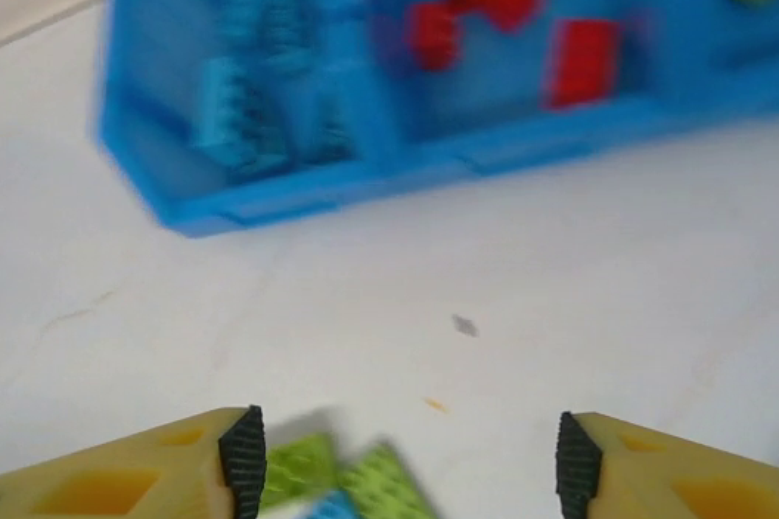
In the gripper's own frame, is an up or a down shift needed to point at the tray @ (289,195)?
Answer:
down
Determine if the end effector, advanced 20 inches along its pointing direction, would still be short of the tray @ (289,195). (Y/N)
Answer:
N
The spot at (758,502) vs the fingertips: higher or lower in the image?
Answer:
lower
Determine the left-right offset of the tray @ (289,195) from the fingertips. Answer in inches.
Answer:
2.8 inches to the left
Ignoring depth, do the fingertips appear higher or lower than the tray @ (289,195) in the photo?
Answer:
lower
